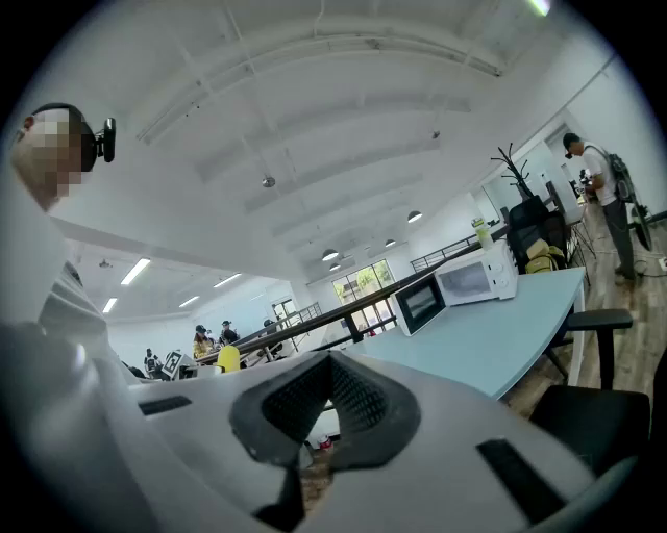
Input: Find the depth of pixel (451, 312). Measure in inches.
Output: about 29.7in
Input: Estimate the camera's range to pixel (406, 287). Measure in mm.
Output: about 777mm
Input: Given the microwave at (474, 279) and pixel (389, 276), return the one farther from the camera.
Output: pixel (389, 276)
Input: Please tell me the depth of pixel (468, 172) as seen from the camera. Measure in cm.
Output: about 307.9cm
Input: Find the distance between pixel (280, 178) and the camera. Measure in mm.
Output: about 2843mm
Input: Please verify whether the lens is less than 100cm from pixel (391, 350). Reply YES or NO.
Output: YES
